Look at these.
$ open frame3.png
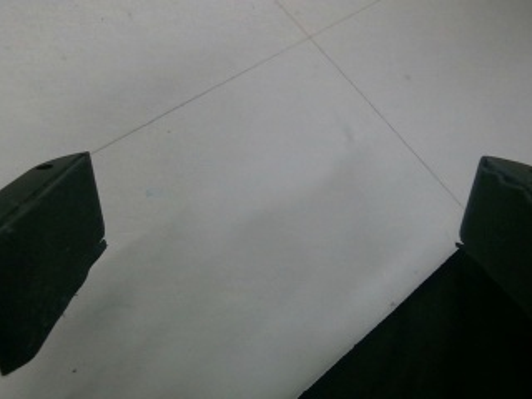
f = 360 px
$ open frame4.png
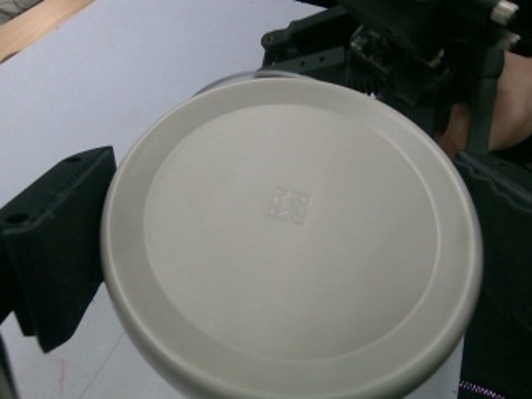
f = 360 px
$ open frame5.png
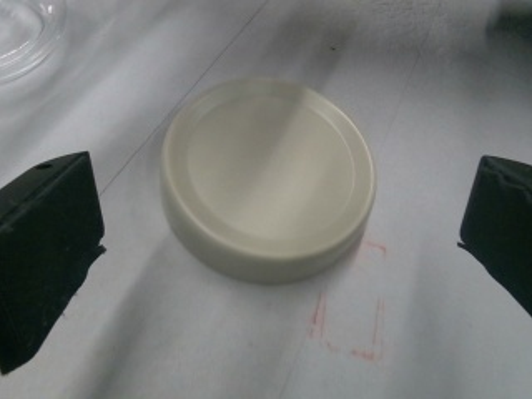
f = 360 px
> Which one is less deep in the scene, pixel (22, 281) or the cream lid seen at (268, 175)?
pixel (22, 281)
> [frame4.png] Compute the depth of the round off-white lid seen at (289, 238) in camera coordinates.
2.9 in
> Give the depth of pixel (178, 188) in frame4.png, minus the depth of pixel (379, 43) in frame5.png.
-5.1 in
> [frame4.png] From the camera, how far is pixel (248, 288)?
2.7 in
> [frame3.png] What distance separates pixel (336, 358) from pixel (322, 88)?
4.1 in
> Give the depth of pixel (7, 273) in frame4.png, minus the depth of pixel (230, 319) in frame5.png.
-2.5 in
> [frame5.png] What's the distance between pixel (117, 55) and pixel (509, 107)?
8.3 in
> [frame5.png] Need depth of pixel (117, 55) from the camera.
6.7 in
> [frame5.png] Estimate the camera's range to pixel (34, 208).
2.5 in
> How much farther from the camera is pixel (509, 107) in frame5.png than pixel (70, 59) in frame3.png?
2.5 in
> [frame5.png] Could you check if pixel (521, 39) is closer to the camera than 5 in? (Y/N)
N
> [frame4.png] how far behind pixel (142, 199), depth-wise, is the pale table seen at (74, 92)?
11.6 in
